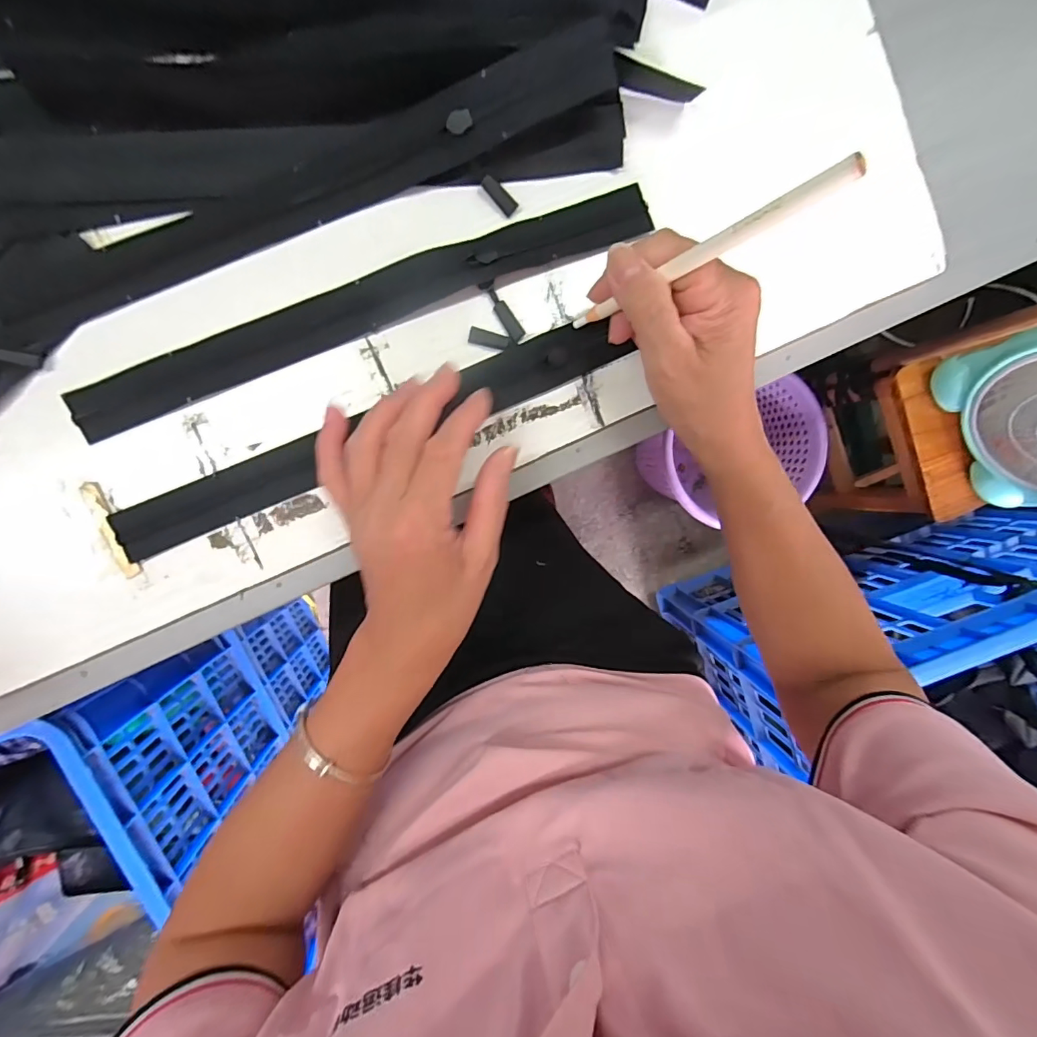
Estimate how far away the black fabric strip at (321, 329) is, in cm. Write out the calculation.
Edge pixels: (73, 417), (642, 203)
Actual size parallel to the image plane ≈ 35.9 cm
Apparent size = √((642 - 73)² + (417 - 203)²) = 608 px
Focal length ≈ 480 px
Distance from the camera = focal length × actual size / apparent size = 480 × 35.9 / 608 = 28.3 cm
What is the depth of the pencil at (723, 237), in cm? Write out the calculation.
Edge pixels: (575, 328), (866, 161)
Actual size parallel to the image plane ≈ 15.9 cm
Apparent size = √((866 - 575)² + (328 - 161)²) = 336 px
Distance from the camera = focal length × actual size / apparent size = 480 × 15.9 / 336 = 22.7 cm
